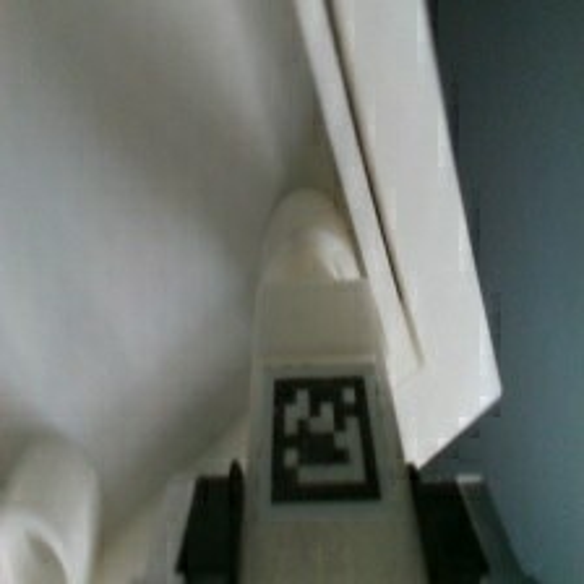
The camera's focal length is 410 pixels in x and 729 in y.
- Is the separation between the spot at (63, 467) and the camera under 30 centimetres?
- Yes
- Tell me how far into the scene the spot at (540, 353) sits, measured from the camera. (in cm)
- 16.6 centimetres
- How distant is the spot at (27, 230) from the spot at (108, 191)? (in cm)
- 3.0 centimetres
